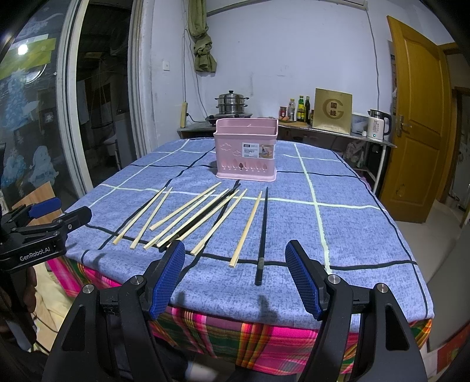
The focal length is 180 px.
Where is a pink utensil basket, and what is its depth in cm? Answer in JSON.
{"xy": [245, 142], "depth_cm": 39.1}
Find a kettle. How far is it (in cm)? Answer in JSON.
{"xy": [376, 127], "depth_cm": 95.9}
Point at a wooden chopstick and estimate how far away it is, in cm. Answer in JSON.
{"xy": [146, 226], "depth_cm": 27.8}
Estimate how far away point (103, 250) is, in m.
0.22
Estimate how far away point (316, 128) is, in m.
1.19
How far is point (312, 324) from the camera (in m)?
0.13
